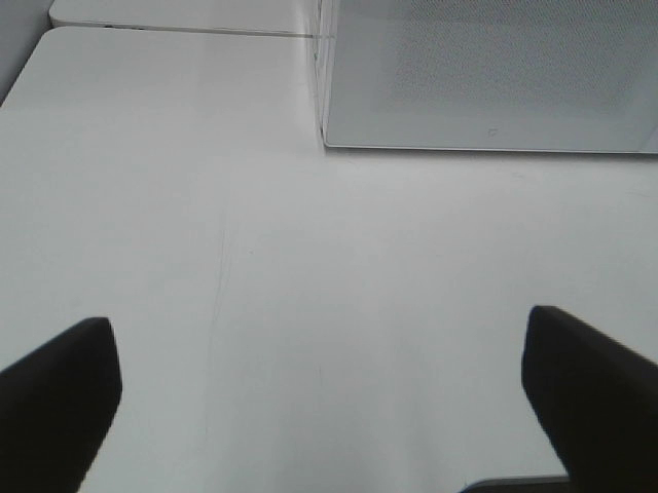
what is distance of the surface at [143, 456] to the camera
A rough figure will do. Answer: About 0.34 m.
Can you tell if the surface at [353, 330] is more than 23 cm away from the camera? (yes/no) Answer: Yes.
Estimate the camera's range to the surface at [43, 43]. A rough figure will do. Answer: 0.66 m from the camera.
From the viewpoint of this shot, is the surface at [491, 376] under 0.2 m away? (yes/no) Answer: No.
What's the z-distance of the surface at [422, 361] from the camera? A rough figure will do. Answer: Close to 0.39 m.
